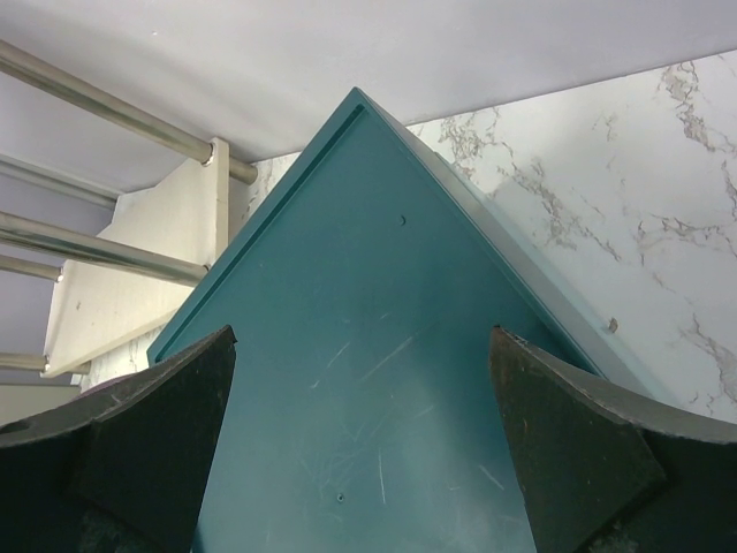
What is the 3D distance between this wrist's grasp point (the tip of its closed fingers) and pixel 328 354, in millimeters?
67

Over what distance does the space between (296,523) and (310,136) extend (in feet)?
1.30

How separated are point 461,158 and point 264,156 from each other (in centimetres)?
28.0

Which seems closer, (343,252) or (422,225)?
(422,225)

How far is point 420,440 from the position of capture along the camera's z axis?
0.17 m

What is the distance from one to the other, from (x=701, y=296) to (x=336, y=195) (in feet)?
0.71

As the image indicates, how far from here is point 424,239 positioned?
0.19 meters

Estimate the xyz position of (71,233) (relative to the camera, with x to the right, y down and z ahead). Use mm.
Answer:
(-250, -38, 378)

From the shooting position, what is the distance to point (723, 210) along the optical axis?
26.0 centimetres

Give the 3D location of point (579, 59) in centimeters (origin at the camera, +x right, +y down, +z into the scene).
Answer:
(14.8, -15.1, 30.8)

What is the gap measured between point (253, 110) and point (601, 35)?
0.32 m

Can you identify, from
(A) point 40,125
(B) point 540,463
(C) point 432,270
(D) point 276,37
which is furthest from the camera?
(A) point 40,125

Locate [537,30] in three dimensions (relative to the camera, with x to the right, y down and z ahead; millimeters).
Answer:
(112, -162, 291)

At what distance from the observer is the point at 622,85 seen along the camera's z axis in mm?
312

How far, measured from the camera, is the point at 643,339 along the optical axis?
27.0cm

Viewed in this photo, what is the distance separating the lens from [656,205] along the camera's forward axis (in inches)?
11.11

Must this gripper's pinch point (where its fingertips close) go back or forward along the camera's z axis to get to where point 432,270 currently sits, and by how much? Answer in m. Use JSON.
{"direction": "forward", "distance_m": 0.037}

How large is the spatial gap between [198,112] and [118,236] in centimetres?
29.1

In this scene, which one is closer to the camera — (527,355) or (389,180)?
(527,355)

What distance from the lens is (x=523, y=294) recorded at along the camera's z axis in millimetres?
159

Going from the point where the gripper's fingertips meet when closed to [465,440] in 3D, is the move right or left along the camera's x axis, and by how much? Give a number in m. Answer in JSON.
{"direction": "right", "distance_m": 0.038}

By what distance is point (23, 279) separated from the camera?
76.5 cm

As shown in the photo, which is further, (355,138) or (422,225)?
(355,138)

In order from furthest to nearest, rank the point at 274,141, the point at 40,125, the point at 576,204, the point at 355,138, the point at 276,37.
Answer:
the point at 40,125 → the point at 274,141 → the point at 276,37 → the point at 576,204 → the point at 355,138

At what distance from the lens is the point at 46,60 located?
1.368ft

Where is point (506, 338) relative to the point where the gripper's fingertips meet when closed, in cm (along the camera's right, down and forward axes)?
(4.4, -0.3, -1.5)

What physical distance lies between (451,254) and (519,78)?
0.23m
